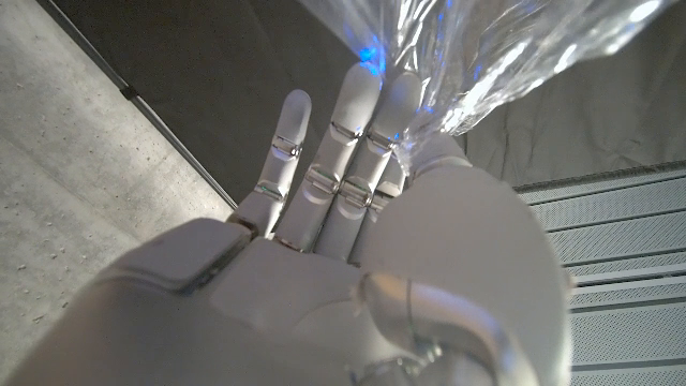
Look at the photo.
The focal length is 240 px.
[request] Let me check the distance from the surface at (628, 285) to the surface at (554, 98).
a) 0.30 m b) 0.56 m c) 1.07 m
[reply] c
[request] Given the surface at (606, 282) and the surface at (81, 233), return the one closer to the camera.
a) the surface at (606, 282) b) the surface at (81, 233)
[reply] b
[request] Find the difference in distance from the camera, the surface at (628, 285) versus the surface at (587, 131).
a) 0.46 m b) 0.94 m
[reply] a
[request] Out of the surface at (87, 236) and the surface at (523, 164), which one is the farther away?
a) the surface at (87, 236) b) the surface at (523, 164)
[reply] b
